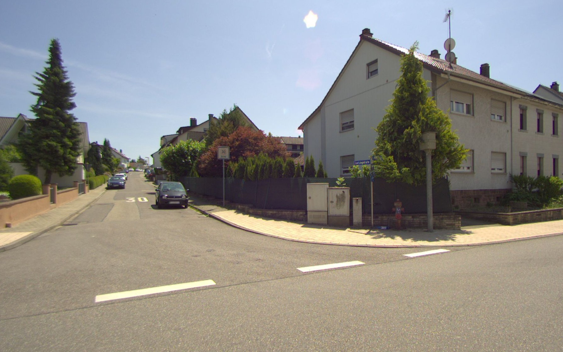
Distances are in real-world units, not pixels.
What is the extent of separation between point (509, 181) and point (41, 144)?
115ft

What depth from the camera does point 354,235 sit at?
9169 millimetres

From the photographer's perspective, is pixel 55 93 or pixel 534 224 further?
pixel 55 93

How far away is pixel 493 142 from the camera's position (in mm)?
18682

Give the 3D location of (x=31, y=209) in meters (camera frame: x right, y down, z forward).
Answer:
(-10.06, 1.31, 12.68)

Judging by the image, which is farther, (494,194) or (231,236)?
(494,194)

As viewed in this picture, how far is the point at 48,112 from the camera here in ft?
89.4

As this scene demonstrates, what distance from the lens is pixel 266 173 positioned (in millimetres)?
13476

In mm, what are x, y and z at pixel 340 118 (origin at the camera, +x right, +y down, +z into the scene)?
(4163, -3885, 21760)

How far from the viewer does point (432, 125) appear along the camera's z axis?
10.9 m

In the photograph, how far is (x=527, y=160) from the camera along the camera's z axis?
20785 mm

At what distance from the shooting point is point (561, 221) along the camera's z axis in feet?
42.8

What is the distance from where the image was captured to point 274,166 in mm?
13200

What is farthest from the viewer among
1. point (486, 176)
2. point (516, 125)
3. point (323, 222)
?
point (516, 125)

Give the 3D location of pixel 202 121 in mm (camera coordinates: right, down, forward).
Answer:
(-13839, -9099, 54581)

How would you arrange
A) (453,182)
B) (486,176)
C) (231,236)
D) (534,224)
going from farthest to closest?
(486,176)
(453,182)
(534,224)
(231,236)

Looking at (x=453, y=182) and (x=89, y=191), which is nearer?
(x=453, y=182)

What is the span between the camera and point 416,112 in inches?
450

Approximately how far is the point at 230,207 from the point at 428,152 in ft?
30.0

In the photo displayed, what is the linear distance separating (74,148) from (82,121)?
28881 mm

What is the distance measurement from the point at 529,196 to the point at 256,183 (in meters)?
16.4

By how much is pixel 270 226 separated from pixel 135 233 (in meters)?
4.11

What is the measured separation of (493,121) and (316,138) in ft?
38.4
